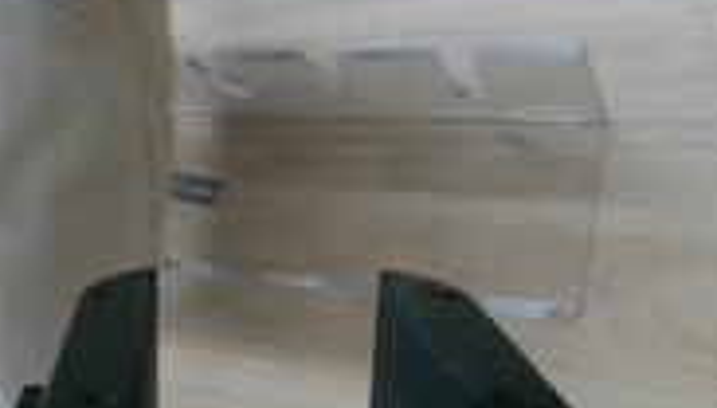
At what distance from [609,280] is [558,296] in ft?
0.050

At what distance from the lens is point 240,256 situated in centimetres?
31.8

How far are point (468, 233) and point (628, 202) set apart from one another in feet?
0.157

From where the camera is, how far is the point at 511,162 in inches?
11.37

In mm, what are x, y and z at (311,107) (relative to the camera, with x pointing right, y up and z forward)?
(-18, 34, 310)

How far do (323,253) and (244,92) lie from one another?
0.066m

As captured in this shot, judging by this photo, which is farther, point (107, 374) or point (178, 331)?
point (178, 331)

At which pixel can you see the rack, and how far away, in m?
(405,190), 0.299 m

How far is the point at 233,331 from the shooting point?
316 mm

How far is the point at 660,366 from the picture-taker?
0.267 meters

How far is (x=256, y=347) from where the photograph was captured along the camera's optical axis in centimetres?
31.2

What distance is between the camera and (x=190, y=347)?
1.054ft

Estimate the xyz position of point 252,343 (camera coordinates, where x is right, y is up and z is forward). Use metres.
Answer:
(-0.040, -0.052, 0.313)

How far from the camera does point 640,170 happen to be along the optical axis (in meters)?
0.277

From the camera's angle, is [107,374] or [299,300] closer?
[107,374]

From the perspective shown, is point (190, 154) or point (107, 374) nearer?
point (107, 374)

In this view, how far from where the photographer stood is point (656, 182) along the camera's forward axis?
27.5 centimetres

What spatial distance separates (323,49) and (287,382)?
0.398 feet
